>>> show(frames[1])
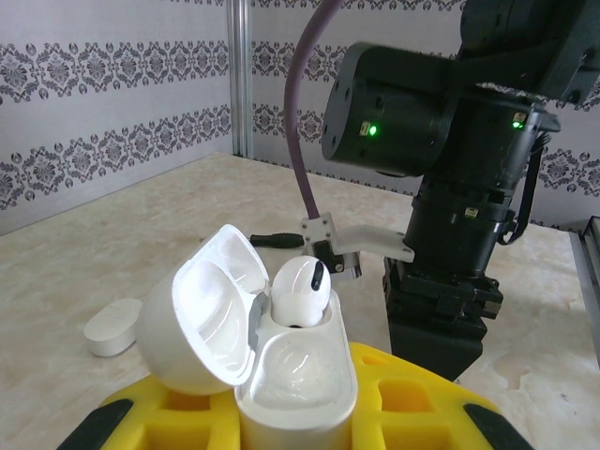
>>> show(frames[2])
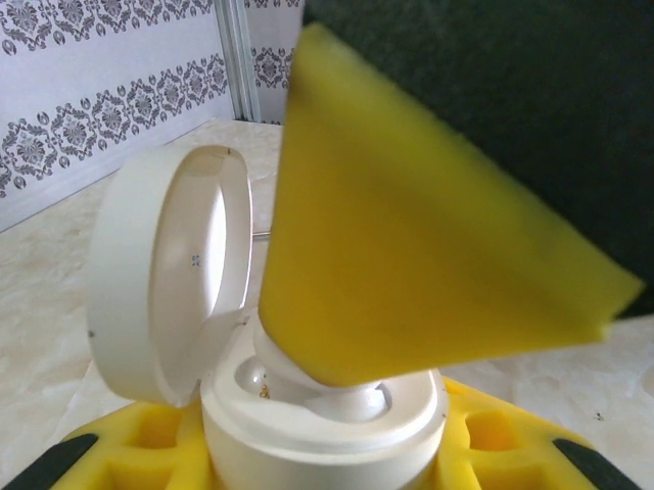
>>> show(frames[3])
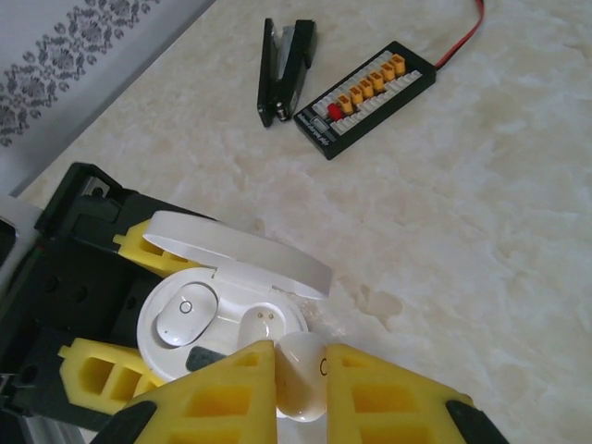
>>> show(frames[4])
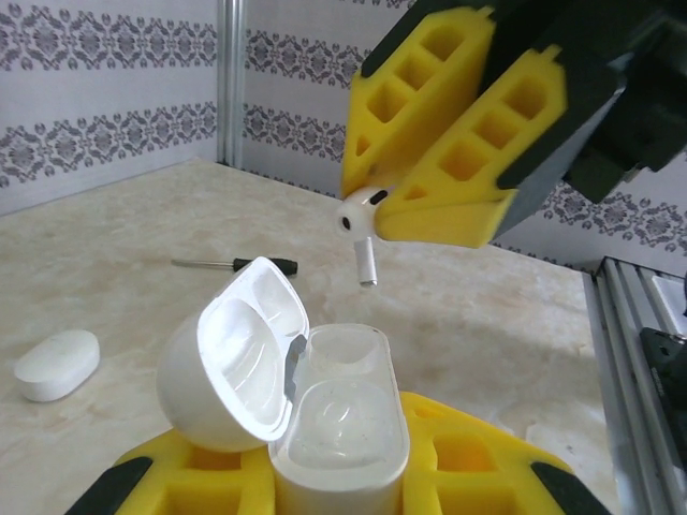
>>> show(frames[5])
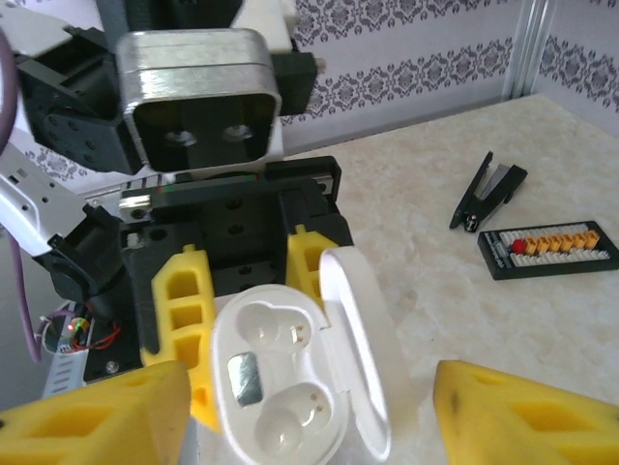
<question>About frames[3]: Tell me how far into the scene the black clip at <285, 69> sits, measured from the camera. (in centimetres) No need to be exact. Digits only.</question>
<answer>43</answer>
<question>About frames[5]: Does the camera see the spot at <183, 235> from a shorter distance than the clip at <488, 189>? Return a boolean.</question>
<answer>True</answer>
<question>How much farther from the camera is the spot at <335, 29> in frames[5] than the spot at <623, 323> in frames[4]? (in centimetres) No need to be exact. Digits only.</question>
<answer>12</answer>
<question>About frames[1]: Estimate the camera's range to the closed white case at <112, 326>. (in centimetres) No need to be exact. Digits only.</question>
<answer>33</answer>
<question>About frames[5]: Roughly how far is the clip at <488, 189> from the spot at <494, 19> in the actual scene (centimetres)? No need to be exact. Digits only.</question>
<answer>38</answer>
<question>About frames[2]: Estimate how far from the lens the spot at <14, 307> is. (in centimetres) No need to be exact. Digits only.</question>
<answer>35</answer>
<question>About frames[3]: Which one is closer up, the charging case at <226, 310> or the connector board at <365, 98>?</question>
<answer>charging case</answer>
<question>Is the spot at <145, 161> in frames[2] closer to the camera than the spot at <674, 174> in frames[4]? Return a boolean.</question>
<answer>True</answer>
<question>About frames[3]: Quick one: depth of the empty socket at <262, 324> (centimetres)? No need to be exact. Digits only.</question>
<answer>12</answer>
